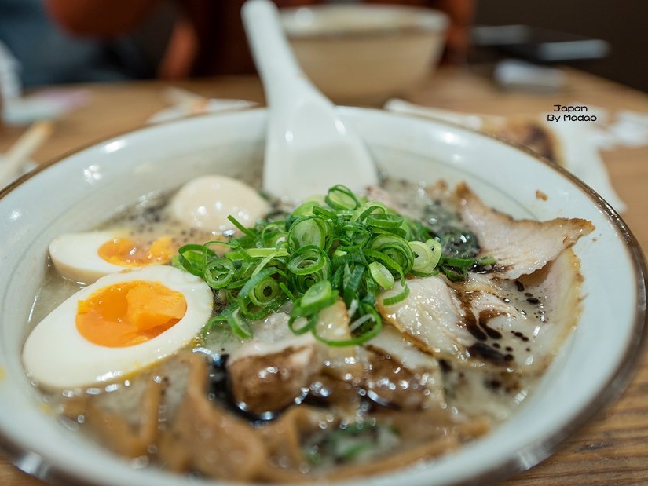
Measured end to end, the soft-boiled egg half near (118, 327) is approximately 55 millimetres.
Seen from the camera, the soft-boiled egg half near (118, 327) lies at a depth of 188 millimetres.
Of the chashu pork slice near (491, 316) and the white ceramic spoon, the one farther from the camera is the white ceramic spoon.
